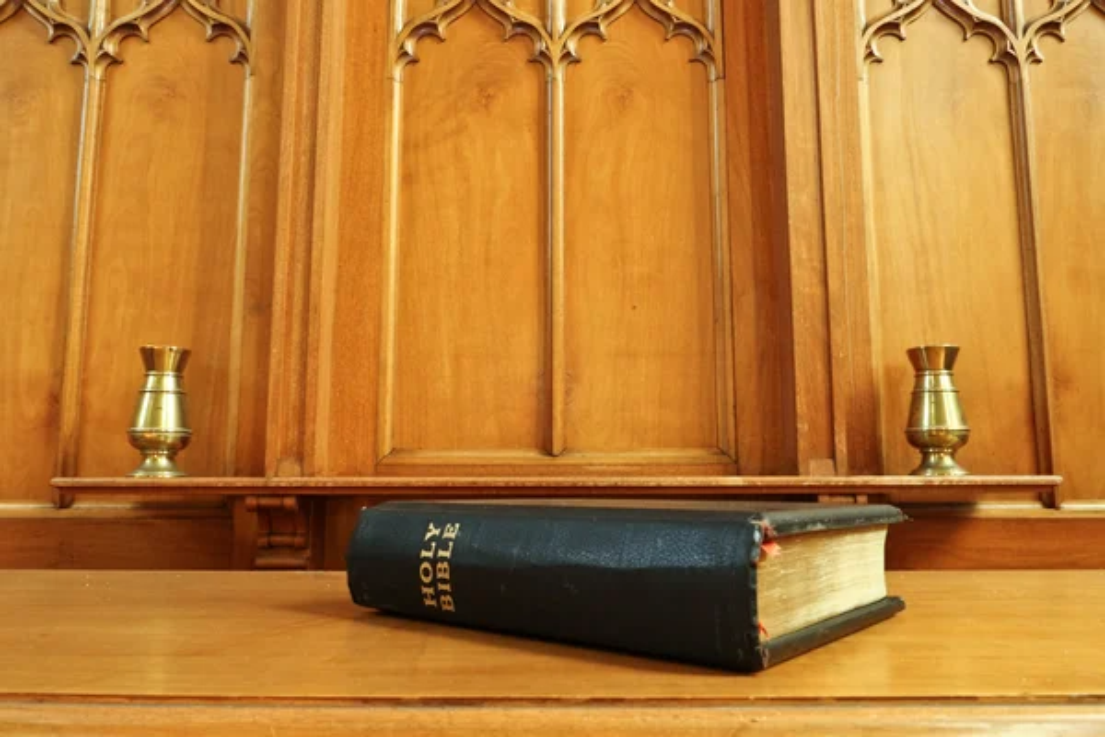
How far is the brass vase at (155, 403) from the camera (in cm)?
156.3
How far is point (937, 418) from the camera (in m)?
1.53
